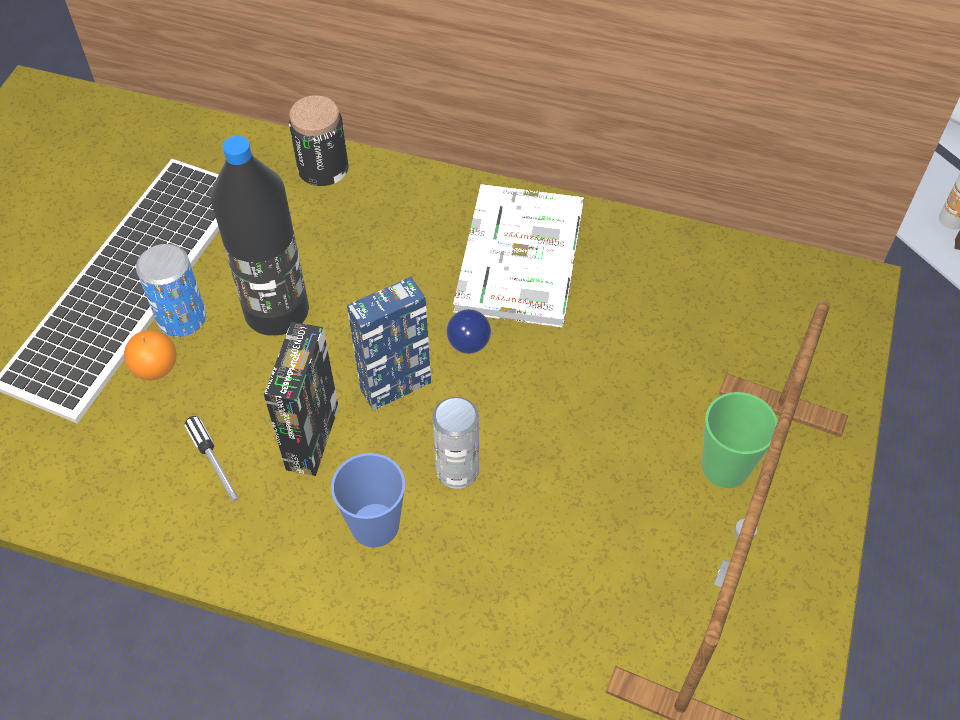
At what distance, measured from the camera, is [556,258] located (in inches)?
62.38

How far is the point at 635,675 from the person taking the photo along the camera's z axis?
1.26 metres

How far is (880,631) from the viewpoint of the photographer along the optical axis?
6.911 ft

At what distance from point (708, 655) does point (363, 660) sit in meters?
1.10

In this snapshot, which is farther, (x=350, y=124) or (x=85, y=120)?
(x=350, y=124)

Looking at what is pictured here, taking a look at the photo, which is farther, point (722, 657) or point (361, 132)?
point (361, 132)

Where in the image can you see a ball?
(468, 331)

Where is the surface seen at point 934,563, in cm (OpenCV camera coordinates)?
(86.2, 38.6, 218.1)

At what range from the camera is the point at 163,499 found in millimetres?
1399

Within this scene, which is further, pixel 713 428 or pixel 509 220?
pixel 509 220

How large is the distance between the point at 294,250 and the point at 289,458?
0.26 metres

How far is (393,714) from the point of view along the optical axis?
202.2 cm

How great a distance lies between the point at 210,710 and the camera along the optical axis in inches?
79.78

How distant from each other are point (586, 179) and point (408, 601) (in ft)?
2.80

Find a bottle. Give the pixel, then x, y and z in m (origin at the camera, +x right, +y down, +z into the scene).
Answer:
(259, 240), at (-0.263, -0.143, 1.375)

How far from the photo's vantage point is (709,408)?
1.32 meters

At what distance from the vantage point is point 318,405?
136.8cm

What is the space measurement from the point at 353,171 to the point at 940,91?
0.83 metres

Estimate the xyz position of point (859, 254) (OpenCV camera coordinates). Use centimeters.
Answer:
(60.9, -16.9, 184.7)
